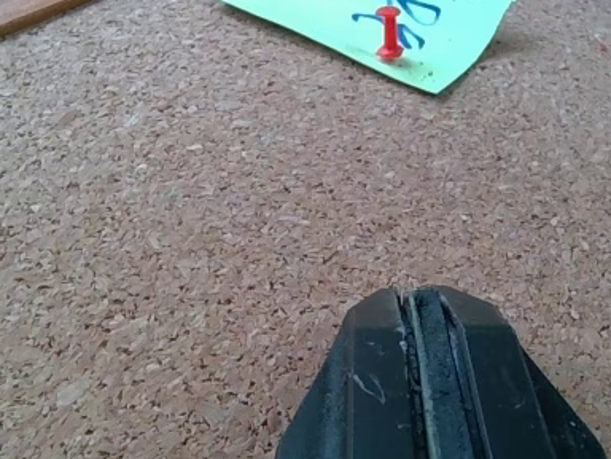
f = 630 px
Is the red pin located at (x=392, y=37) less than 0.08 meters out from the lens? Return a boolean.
False
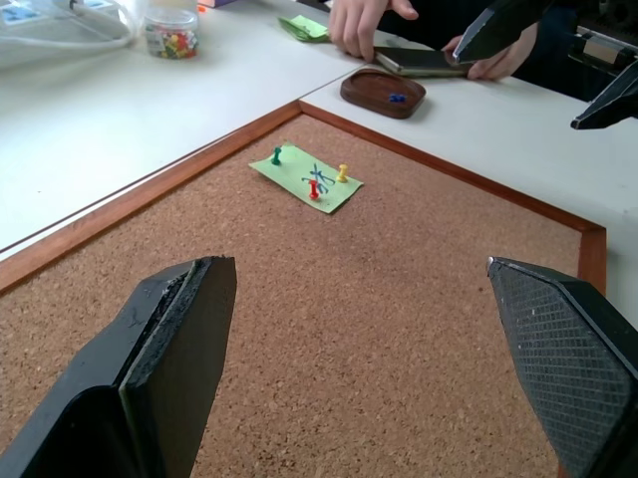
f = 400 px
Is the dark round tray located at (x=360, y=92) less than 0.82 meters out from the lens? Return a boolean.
True
